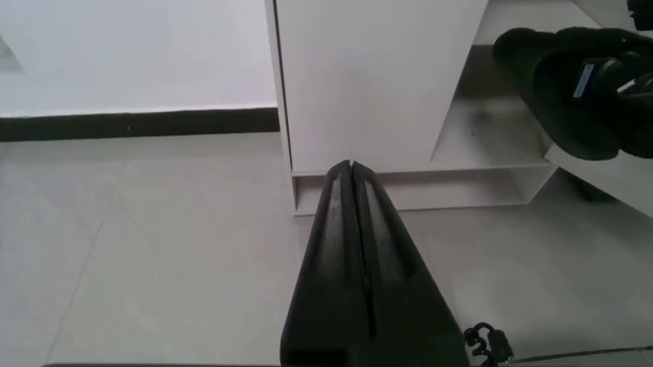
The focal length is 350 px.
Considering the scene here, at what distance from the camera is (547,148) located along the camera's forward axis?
0.515 meters

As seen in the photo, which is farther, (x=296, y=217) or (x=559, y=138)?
(x=296, y=217)

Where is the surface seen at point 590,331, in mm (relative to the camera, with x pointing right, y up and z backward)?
(379, -213, -491)

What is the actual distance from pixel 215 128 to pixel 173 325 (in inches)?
14.27

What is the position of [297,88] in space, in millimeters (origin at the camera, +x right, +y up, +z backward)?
(-31, 104, -376)

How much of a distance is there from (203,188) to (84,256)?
0.690 ft

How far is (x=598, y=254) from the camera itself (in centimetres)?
56.1

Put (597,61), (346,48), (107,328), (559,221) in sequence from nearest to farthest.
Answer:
(597,61)
(346,48)
(107,328)
(559,221)

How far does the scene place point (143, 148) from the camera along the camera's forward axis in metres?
0.658

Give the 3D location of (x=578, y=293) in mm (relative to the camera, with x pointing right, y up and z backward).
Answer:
(385, -168, -523)

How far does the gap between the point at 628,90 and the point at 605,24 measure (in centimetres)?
22.2

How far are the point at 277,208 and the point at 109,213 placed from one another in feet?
0.941

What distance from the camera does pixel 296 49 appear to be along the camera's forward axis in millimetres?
342

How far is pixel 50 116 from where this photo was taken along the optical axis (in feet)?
2.057

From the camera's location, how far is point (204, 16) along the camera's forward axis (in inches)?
20.70

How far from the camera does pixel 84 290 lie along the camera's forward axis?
504 mm

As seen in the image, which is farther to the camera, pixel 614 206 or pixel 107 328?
pixel 614 206

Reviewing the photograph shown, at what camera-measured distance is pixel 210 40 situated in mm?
554

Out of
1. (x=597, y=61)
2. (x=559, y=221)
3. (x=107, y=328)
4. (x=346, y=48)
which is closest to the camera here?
(x=597, y=61)

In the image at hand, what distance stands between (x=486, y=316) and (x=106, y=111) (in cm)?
73.6

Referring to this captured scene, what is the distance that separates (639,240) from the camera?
577mm

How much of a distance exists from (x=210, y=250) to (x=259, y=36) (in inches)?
13.89

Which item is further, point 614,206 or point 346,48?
point 614,206
